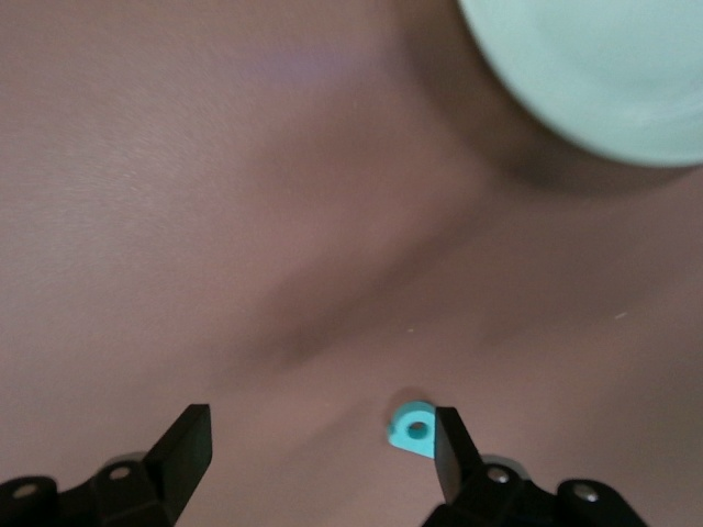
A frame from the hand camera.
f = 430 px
(1) Next: the spot at (461, 407) or the green plate at (593, 78), which is closer to the camera?
Solution: green plate at (593, 78)
(2) What depth would a depth sensor at the camera report for the spot at (335, 435)? Give it in mm. Leave out the unit.
Solution: 217
(3) Is the spot at (511, 136) less than 80 millimetres out from the lens? Answer yes or no.
Solution: no
(4) Tell which is farther away: the spot at (648, 434) or the spot at (80, 68).
Solution: spot at (648, 434)
(5) how far the spot at (335, 435) from the green plate at (593, 78)
Give it in mm. Leave out the unit.
Solution: 200
(6) How far is the spot at (492, 349) from me, looking through this camera? Give it in mm. Leave out the unit.
Solution: 211
(7) How far off is the spot at (645, 20) from whoever took this picture? Give it in mm. Leave out the unit.
Solution: 169
(8) How far from the spot at (648, 434) is the spot at (511, 136)? Give it in mm. Leave out the unit.
Solution: 187
